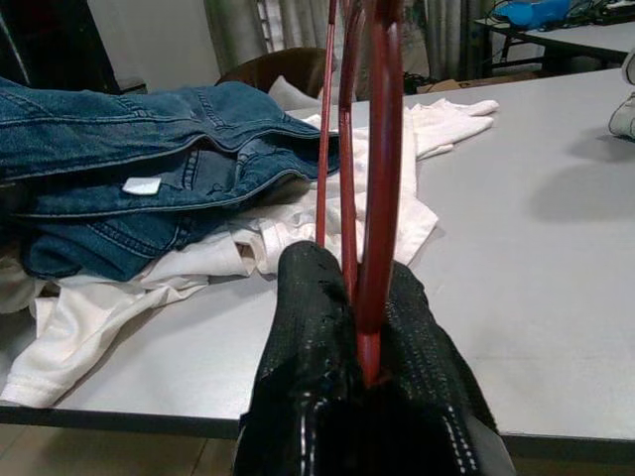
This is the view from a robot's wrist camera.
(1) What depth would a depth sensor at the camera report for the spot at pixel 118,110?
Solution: 309 mm
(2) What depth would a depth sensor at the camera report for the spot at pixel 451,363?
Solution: 61 mm
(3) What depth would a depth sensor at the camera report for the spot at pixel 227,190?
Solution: 314 mm
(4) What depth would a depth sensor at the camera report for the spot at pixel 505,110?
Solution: 582 mm
